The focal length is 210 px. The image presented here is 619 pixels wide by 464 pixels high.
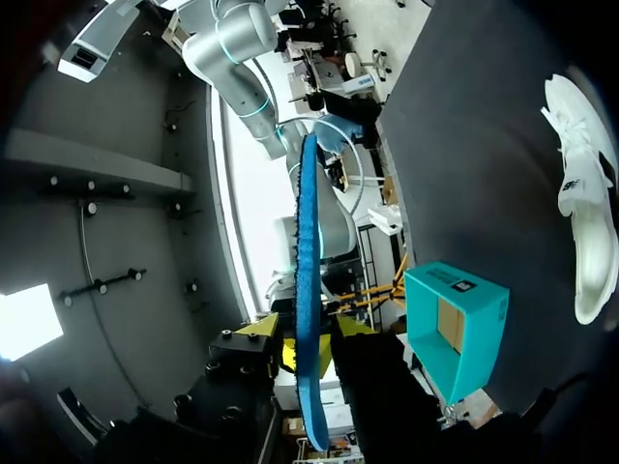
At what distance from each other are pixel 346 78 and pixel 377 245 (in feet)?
8.973

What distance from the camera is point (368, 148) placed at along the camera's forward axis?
2233 millimetres

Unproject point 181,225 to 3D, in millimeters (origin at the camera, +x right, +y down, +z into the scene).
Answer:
(-2040, -184, 2850)

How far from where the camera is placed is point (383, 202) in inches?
118.49

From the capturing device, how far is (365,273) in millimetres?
2625

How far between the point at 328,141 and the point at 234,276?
2.283m

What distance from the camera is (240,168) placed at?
3.172m

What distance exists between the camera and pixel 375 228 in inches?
121.06

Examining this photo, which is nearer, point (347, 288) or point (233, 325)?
point (347, 288)

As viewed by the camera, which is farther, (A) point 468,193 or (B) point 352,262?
(B) point 352,262

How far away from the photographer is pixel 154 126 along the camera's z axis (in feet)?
7.094

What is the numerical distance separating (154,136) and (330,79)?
2.854m

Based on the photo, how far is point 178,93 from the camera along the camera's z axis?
8.587 feet

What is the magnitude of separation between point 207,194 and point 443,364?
3.374m

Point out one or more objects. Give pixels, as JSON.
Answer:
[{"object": "insole", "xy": [308, 242]}]

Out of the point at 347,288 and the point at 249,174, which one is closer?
the point at 347,288

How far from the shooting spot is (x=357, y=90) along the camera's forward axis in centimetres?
227.3

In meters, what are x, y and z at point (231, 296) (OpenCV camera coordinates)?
(-1.224, 0.954, 3.040)
